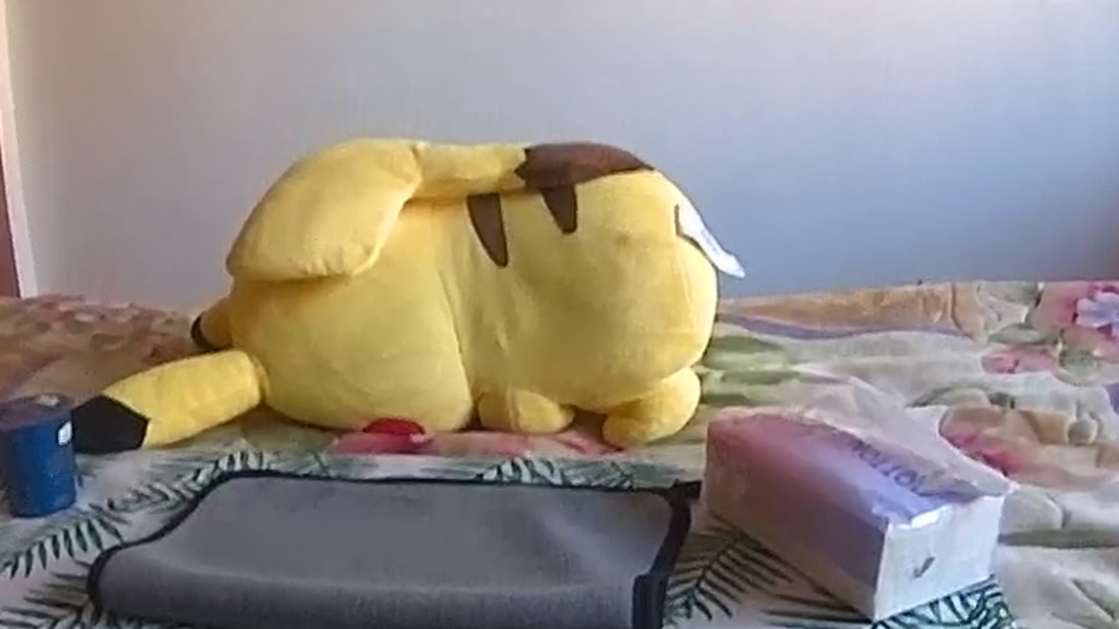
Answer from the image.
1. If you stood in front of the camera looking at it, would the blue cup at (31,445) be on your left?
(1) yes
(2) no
(2) no
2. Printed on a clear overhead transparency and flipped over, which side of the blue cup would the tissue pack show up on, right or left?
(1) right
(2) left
(2) left
